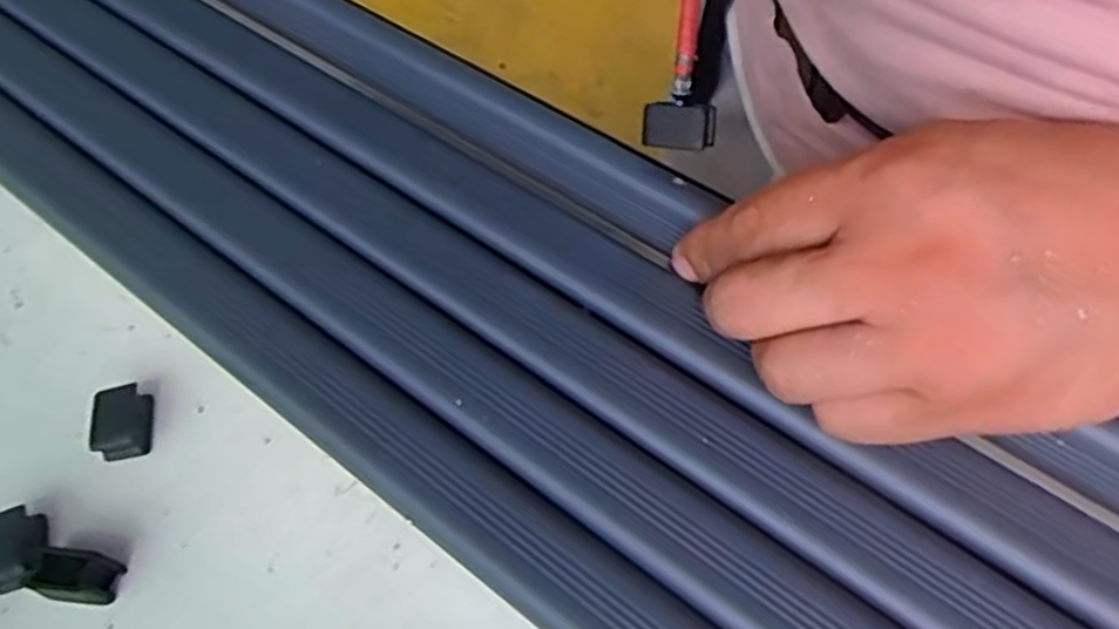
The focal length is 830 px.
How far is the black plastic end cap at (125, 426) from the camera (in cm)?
26.6
